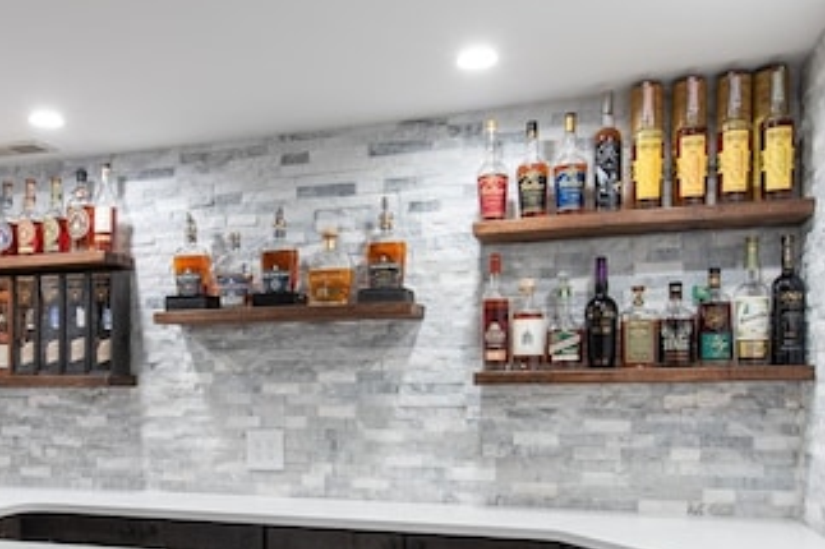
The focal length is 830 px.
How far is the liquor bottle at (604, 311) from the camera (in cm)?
274.8
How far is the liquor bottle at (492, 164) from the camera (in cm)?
285.0
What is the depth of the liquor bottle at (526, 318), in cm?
278.7
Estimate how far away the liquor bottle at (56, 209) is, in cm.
353.5
